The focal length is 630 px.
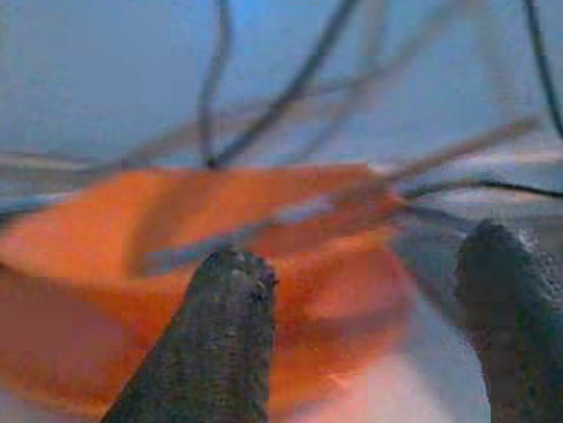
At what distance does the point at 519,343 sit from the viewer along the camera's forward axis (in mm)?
74

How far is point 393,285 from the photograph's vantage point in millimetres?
329

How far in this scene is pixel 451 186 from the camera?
20.13 inches

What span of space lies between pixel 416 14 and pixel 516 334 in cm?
41.6

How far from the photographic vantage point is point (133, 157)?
461 mm

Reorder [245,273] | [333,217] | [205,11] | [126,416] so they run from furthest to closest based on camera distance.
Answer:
[205,11], [333,217], [245,273], [126,416]

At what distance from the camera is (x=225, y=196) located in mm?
390

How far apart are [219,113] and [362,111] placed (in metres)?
0.110

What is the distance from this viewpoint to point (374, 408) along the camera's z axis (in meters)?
0.253

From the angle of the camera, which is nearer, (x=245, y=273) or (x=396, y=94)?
(x=245, y=273)

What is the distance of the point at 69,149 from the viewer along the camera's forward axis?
45.7 cm

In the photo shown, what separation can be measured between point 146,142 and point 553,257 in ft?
1.329

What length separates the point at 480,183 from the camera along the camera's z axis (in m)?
0.514

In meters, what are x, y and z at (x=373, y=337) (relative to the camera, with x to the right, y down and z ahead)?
(0.044, 0.061, 0.293)

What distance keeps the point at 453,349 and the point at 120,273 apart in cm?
17.7

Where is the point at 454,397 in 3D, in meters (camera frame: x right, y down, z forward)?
(0.073, 0.079, 0.255)

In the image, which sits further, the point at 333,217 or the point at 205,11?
the point at 205,11

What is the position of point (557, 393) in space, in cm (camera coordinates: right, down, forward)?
(3.0, 2.0, 6.4)

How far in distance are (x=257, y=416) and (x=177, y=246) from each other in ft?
0.962

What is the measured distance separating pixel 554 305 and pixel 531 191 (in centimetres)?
48.3

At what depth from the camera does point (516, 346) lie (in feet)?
0.247

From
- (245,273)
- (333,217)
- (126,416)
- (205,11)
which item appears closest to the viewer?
(126,416)

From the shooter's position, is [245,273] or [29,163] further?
[29,163]
